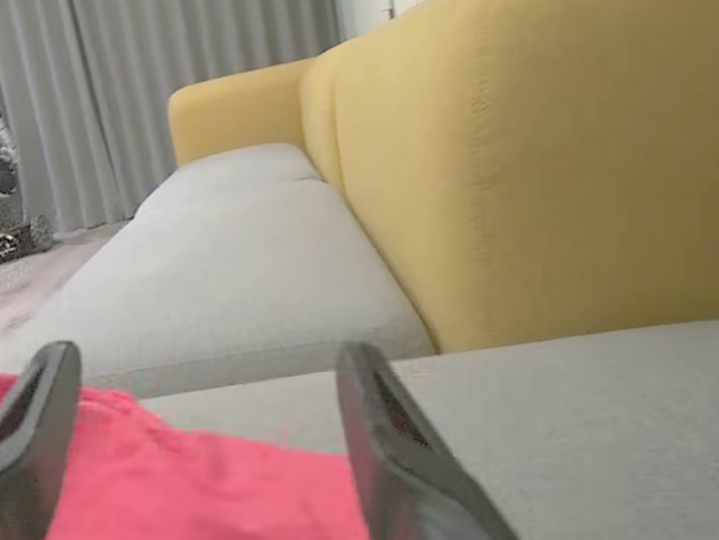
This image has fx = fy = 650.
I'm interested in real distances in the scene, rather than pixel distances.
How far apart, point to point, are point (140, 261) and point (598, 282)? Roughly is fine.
about 69 centimetres
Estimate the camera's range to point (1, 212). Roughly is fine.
about 321 centimetres
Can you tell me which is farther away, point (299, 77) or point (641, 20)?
point (299, 77)
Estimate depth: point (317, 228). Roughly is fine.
about 114 centimetres
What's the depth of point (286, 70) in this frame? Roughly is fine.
about 289 centimetres
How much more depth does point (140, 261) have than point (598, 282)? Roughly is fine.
about 38 centimetres
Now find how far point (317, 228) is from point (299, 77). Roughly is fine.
about 188 centimetres
